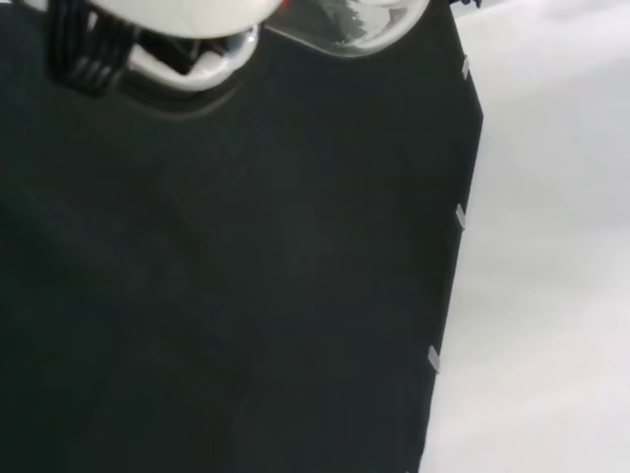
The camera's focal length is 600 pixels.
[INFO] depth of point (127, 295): 0.363 m.
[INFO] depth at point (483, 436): 0.669 m.
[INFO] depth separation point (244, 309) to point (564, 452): 0.155 m.
